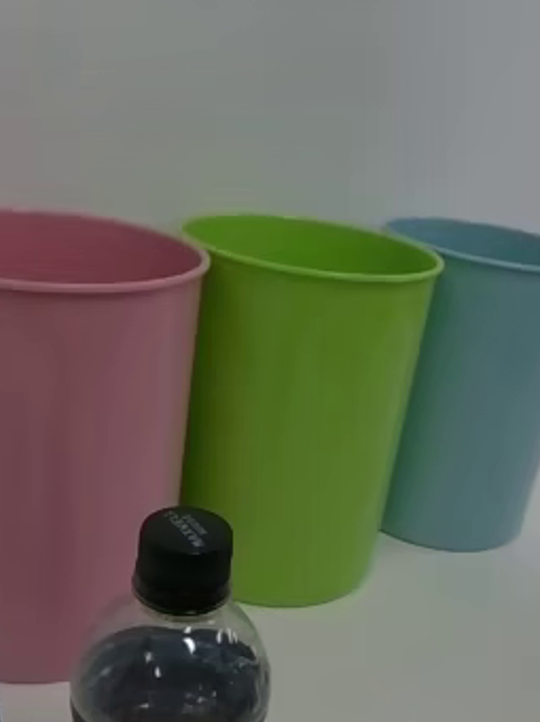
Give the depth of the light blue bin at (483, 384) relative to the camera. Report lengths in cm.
57.3
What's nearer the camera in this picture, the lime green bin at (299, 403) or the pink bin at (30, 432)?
pink bin
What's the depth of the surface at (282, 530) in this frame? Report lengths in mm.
509
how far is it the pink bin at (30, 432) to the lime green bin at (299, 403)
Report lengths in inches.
6.2
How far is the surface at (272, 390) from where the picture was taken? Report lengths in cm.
48.0
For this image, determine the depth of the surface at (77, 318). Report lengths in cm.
37.3
